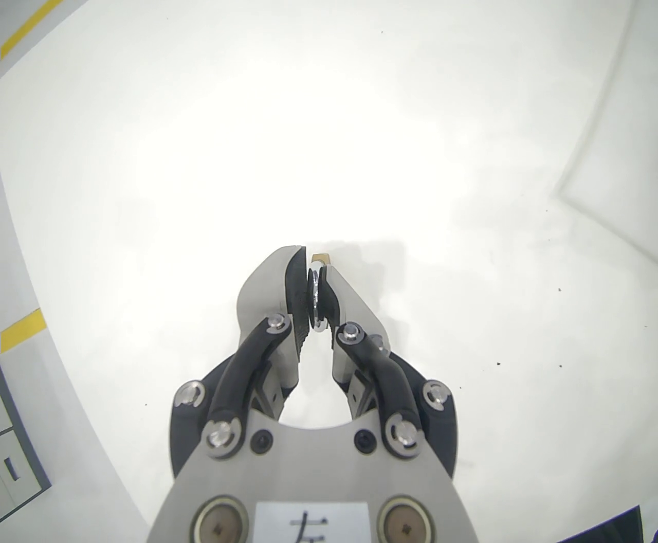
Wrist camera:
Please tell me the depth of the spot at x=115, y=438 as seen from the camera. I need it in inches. 8.8in
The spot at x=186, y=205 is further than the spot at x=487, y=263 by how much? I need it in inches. 1.0in
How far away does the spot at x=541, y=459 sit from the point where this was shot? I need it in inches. 6.8in
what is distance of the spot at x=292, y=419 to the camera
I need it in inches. 7.8in
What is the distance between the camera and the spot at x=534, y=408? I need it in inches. 6.8in
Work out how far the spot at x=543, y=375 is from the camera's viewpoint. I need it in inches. 6.7in
